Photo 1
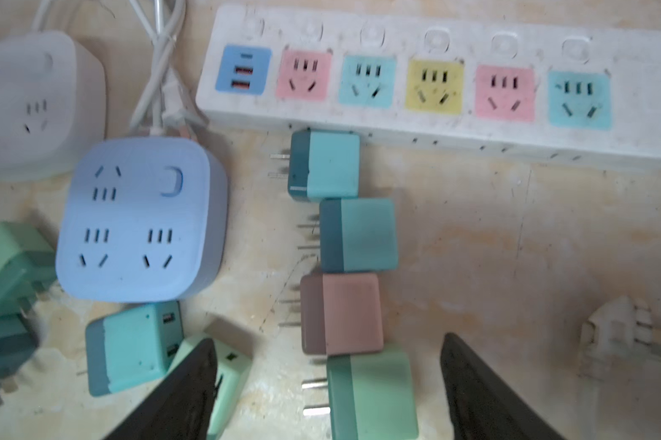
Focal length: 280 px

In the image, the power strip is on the right.
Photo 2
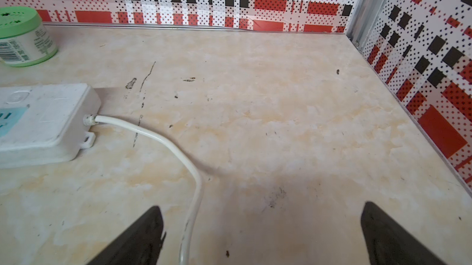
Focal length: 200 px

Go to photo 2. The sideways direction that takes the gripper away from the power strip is right.
